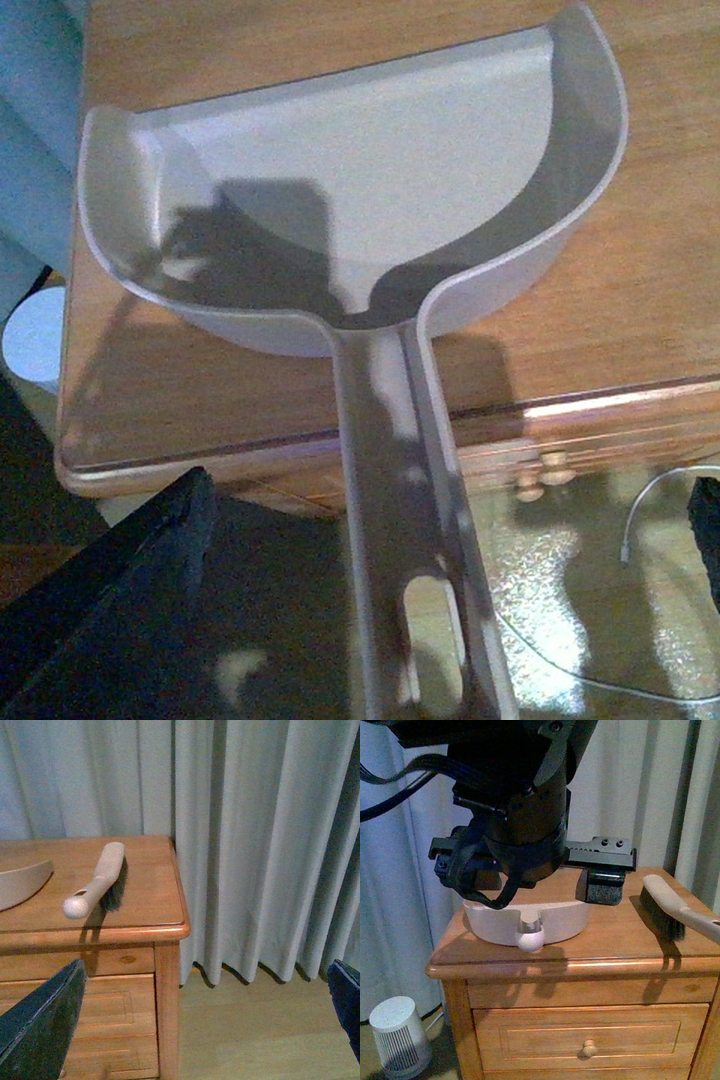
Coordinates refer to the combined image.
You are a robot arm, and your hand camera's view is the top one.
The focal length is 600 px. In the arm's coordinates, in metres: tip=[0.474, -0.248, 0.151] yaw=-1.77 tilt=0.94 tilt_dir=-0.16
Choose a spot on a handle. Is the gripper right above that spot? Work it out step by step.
Handle: at (399, 494)
Going straight down, the gripper lands at: (440, 541)
Offset right in the image ~ -0.011 m
Offset up in the image ~ 0.014 m
Image right, in the arm's axes = (cos(yaw), sin(yaw)) = (cos(-1.77), sin(-1.77)) = (-0.198, -0.980)
Image up, in the arm's axes = (-sin(yaw), cos(yaw)) = (0.980, -0.198)
Move = offset right * image right + offset up * image up = -0.011 * (-0.198, -0.980) + 0.014 * (0.980, -0.198) = (0.016, 0.008) m
Target = tip + move = (0.474, -0.248) + (0.016, 0.008) = (0.490, -0.240) m
Distance to move = sqrt(0.016**2 + 0.008**2) = 0.018 m
Lined up (within 0.02 m)? 0.018 < 0.02, so yes
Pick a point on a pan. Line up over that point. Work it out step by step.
Pan: at (369, 166)
Going straight down, the gripper lands at: (440, 541)
Offset right in the image ~ -0.030 m
Offset up in the image ~ 0.180 m
Image right, in the arm's axes = (cos(yaw), sin(yaw)) = (cos(-1.77), sin(-1.77)) = (-0.198, -0.980)
Image up, in the arm's axes = (-sin(yaw), cos(yaw)) = (0.980, -0.198)
Move = offset right * image right + offset up * image up = -0.030 * (-0.198, -0.980) + 0.180 * (0.980, -0.198) = (0.182, -0.006) m
Target = tip + move = (0.474, -0.248) + (0.182, -0.006) = (0.656, -0.254) m
Distance to move = sqrt(0.182**2 + (-0.006)**2) = 0.182 m
Lined up before moving (within 0.02 m)? 0.182 >= 0.02, so no
